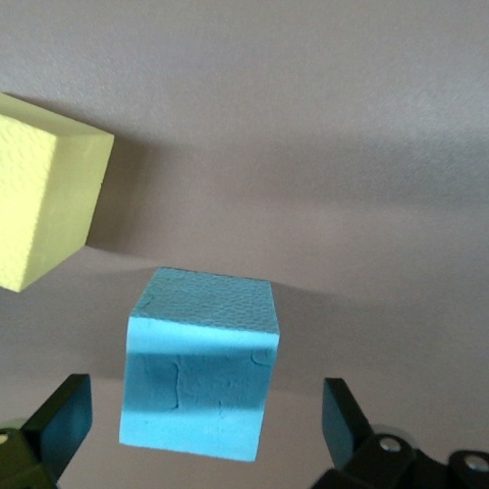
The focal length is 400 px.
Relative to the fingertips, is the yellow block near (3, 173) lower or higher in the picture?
In the picture, the yellow block near (3, 173) appears higher than the fingertips.

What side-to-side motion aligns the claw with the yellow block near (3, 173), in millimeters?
Estimate: 68 mm left.

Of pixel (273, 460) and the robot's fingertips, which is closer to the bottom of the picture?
Pixel (273, 460) is nearer the bottom of the picture than the robot's fingertips.

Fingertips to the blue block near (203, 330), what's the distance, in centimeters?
Approximately 3.4 cm.

